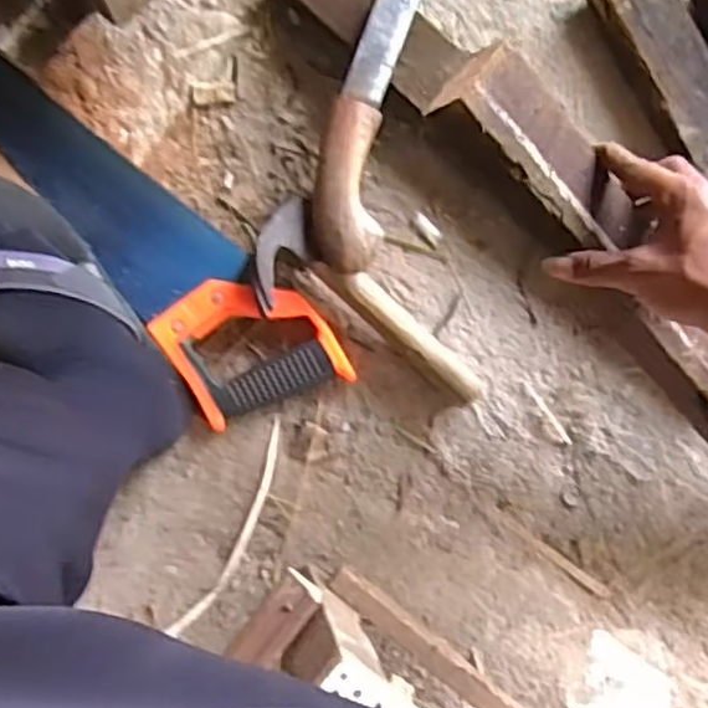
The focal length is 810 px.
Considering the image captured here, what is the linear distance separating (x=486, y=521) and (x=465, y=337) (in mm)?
156

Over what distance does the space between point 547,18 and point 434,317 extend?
28.7cm

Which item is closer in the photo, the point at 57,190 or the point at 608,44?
the point at 57,190

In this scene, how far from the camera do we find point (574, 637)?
0.67m

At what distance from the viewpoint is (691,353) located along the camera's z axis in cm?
55.4

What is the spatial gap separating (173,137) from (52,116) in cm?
9.2

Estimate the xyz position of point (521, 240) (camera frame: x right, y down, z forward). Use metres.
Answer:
(0.144, -0.097, 0.687)

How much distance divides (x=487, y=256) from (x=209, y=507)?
0.31 m

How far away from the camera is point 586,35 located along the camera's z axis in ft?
2.33

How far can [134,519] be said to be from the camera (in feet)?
2.16

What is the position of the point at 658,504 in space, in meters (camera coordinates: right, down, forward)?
(0.265, 0.131, 0.693)

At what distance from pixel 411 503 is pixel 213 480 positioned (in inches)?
6.50

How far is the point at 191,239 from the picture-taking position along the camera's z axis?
26.04 inches

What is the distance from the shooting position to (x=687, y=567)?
697 mm

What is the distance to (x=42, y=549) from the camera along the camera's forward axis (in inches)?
12.16

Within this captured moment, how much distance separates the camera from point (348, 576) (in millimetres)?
619

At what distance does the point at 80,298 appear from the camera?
598mm

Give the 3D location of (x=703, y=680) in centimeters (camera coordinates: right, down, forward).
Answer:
(29.8, 27.8, 68.0)

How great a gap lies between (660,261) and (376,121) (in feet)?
0.88
